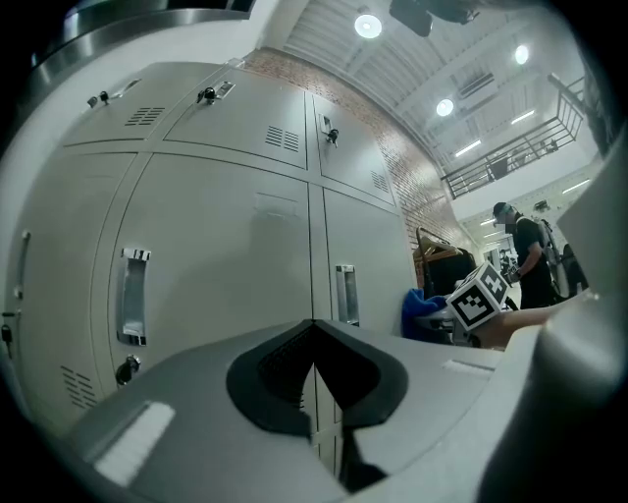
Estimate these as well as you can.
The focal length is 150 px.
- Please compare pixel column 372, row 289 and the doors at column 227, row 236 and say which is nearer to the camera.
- Closer: the doors at column 227, row 236
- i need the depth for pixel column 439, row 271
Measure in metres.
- That's 0.909 m.
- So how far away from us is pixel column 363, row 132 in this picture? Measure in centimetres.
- It's about 46.6 cm away.
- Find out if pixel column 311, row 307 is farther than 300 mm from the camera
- no
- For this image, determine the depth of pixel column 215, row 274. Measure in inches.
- I'd say 6.0 in.
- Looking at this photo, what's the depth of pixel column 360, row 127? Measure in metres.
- Roughly 0.470 m.
